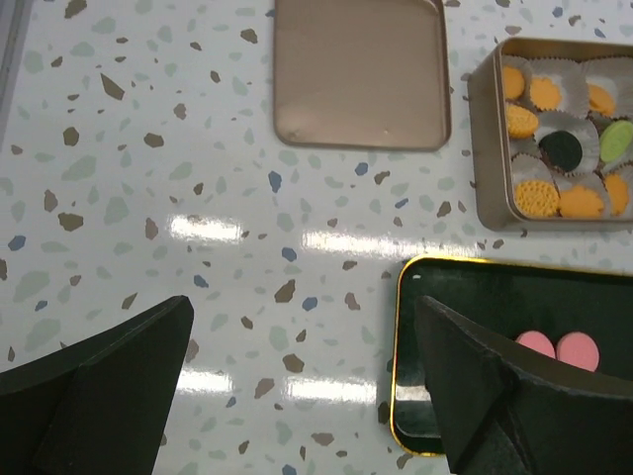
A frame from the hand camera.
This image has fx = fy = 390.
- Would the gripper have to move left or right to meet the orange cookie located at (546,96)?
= right
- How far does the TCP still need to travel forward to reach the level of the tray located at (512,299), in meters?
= 0.135
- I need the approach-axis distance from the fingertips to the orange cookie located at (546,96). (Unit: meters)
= 0.307
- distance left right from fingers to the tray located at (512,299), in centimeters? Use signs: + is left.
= -20.3
